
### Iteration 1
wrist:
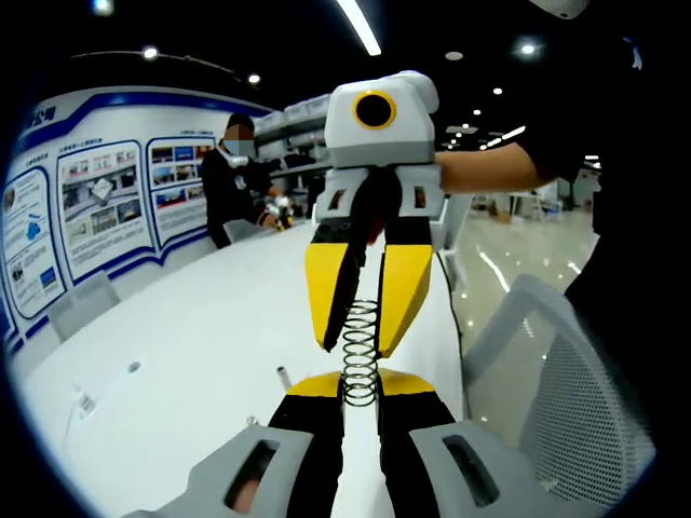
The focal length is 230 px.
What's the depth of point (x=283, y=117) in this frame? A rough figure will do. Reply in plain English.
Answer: Depth: 2.1 m.
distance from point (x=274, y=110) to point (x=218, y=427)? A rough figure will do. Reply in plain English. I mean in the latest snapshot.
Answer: That's roughly 4.1 m.
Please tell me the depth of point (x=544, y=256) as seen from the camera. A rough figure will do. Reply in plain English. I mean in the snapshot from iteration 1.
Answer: Depth: 2.4 m.

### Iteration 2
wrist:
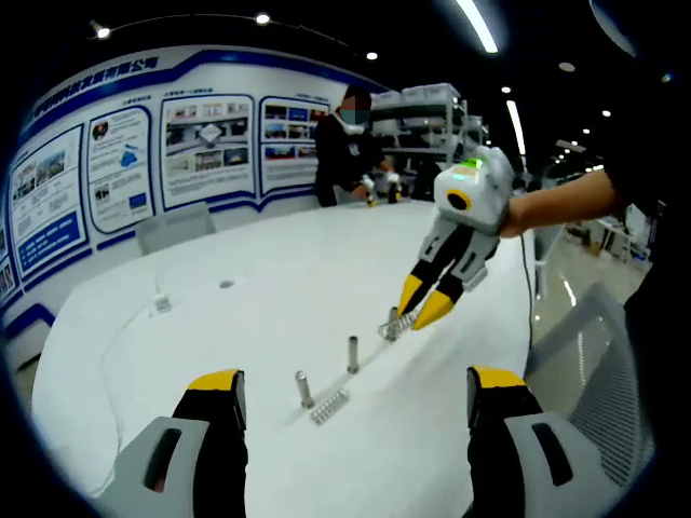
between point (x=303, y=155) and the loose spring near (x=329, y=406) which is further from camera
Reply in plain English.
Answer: Point (x=303, y=155) is deeper.
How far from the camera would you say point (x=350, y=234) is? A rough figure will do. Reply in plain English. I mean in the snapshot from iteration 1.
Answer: Looks like 0.1 m.

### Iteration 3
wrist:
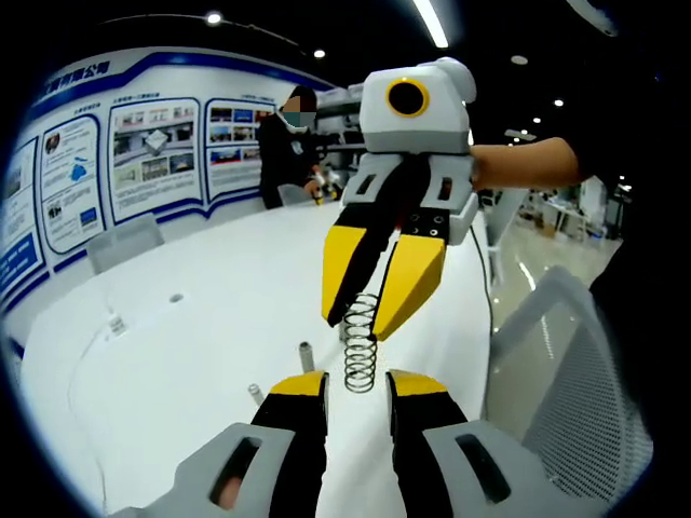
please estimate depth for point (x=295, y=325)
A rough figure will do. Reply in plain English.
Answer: 0.4 m.
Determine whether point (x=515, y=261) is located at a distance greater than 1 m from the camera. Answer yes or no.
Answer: Yes.
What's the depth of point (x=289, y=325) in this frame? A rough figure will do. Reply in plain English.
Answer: I'd estimate 0.4 m.
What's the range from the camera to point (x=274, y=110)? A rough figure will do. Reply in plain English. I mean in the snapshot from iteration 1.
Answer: About 3.0 m from the camera.
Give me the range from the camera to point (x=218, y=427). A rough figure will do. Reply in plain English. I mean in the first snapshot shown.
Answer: Approximately 0.2 m.
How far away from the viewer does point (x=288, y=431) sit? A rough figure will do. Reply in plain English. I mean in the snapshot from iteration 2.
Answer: The depth is 0.2 m.
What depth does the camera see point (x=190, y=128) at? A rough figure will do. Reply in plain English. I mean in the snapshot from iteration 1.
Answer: About 1.7 m from the camera.
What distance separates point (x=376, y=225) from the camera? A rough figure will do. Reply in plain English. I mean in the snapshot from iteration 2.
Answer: That's 1.0 m.
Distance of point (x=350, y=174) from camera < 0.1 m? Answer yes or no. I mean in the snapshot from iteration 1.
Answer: No.
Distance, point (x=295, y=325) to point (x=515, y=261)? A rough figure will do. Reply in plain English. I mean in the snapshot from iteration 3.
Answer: My estimate is 2.9 m.
